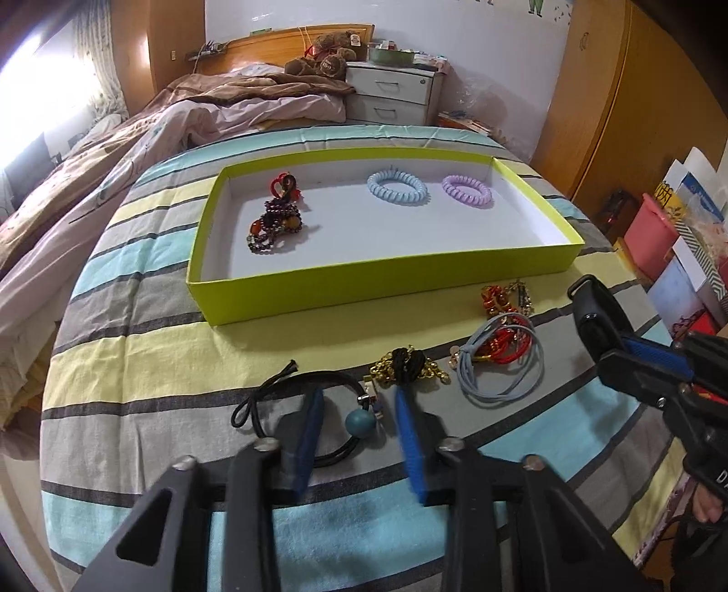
Relative to the camera, where is the green bead? Axes are x forward, y right, z up; units are centimeters.
Answer: (11.0, 0.0, -4.4)
